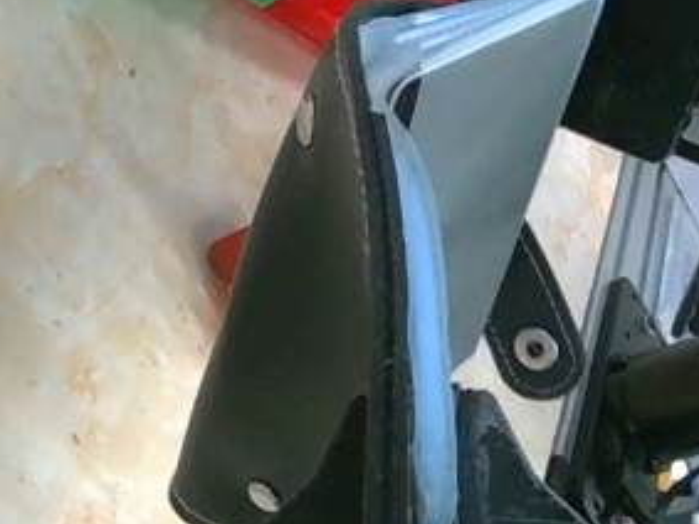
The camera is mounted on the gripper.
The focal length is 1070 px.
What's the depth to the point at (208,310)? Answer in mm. 351mm.
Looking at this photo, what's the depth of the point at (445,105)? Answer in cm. 14.0cm.
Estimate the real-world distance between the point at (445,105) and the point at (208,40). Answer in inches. 10.9in.
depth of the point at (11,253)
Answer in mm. 295mm.
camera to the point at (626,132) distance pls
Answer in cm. 25.3cm.
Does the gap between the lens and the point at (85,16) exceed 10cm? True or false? True.
